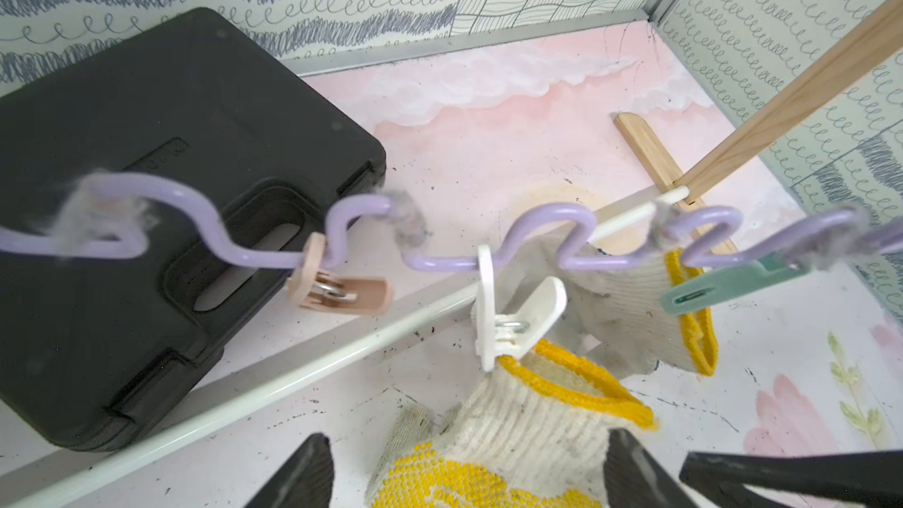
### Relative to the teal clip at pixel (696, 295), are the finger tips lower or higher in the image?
Lower

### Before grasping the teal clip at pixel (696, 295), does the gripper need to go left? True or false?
False

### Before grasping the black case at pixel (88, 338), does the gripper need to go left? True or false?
True

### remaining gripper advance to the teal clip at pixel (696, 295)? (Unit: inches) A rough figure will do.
4 inches

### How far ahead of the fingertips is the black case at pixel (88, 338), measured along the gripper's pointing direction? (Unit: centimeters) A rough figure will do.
9 centimeters

